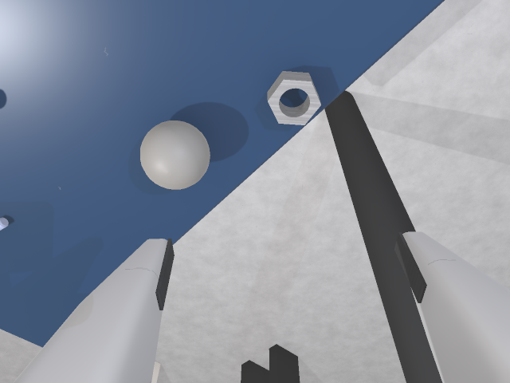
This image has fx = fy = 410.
- Please find the distance between the nut near [296, 112] and the gripper's fingertips. Give it in centimeters. Digits only.
= 11.6
- Advance the TCP 6.4 centimetres along its approach direction: would it remain short of the ball near [174, 155]? Return a boolean.
= True
- What is the projected distance from the fingertips to point [142, 21] along the approach direction? Give it in centimeters. Digits only.
= 12.4
- What's the z-distance of point [174, 13] from the camera? Give it in centimeters. Digits only.
= 21.0
- Is the ball near [174, 155] on the gripper's right or left side?
= left
